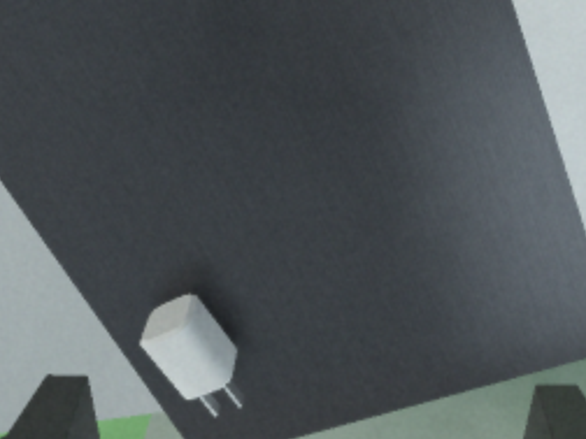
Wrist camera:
[request] How far is it from the spot at pixel (252, 182) over to the charger at pixel (191, 349), in cm? Use a full sentence.
[reply] Taking depth into account, the spot at pixel (252, 182) and the charger at pixel (191, 349) are 7.4 centimeters apart.
[request] Which is nearer to the camera, would you say: the charger at pixel (191, 349) or the spot at pixel (136, 400)? Use a full sentence.
[reply] Of the charger at pixel (191, 349) and the spot at pixel (136, 400), the camera is closer to the charger at pixel (191, 349).
[request] is the spot at pixel (487, 47) nearer to camera compared to the spot at pixel (391, 400)
[reply] yes
[request] the depth at the spot at pixel (252, 182), in cm? Use a full sentence.
[reply] From the look of it, the spot at pixel (252, 182) is 30.4 centimeters from the camera.
[request] What's the depth of the spot at pixel (43, 114) in this frame, in cm? Use a full sentence.
[reply] Seen from the camera, the spot at pixel (43, 114) lies at a depth of 29.6 centimeters.
[request] Estimate how far from the lens the spot at pixel (570, 265) is. (in cm) Use a full sentence.
[reply] The distance between the lens and the spot at pixel (570, 265) is 31.4 centimeters.
[request] Along the viewing direction, how far away is the spot at pixel (275, 186), in cm? Use a full sentence.
[reply] The range from the camera to the spot at pixel (275, 186) is 30.5 centimeters.
[request] How far is the spot at pixel (136, 400) located from the spot at pixel (391, 400), in cm? Use a full sentence.
[reply] The spot at pixel (136, 400) and the spot at pixel (391, 400) are 12.3 centimeters apart.
